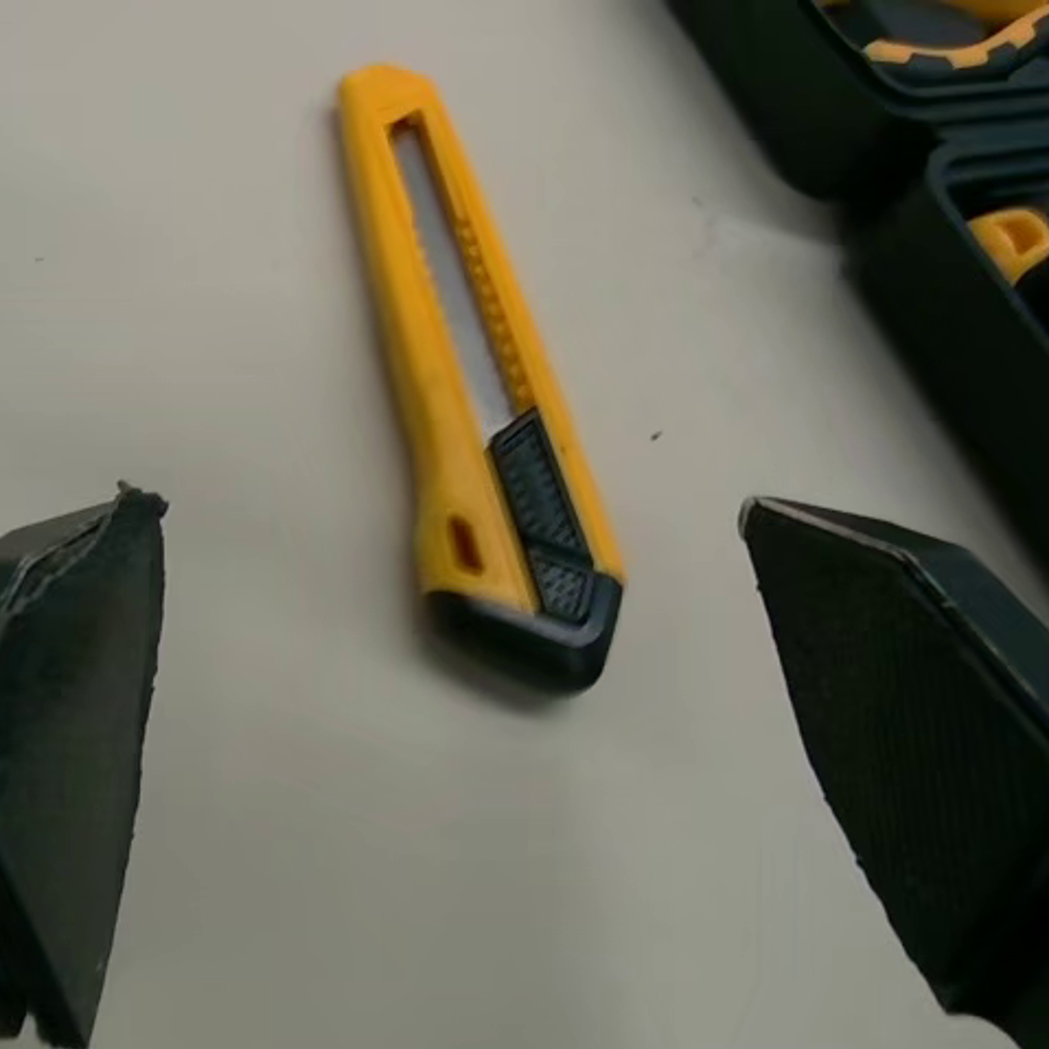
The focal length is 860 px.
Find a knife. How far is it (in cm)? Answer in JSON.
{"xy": [476, 493], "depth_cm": 14.1}
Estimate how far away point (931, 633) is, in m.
0.067
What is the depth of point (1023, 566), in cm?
16.6
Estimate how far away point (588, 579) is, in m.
0.136
